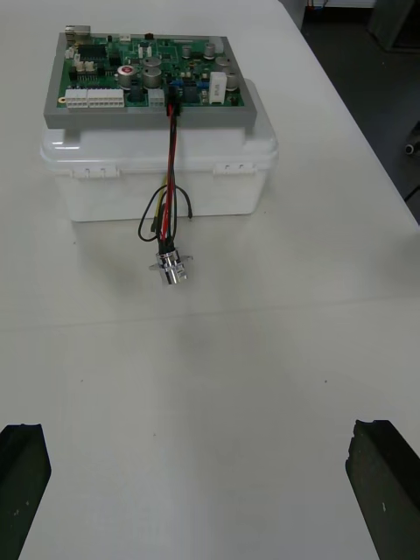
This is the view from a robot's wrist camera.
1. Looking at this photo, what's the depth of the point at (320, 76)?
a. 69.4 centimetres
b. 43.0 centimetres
a.
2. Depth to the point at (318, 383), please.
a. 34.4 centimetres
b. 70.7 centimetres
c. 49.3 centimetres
a.
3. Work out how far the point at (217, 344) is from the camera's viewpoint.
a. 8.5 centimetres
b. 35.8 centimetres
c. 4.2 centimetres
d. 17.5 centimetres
b.
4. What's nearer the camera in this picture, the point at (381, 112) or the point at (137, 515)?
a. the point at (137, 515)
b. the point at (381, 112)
a.
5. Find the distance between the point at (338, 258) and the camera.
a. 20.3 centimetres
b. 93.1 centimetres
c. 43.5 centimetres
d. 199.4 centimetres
c.
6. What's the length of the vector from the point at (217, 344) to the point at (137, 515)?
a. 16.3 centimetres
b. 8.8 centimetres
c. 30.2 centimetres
a.
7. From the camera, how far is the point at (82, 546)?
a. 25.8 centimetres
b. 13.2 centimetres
a.
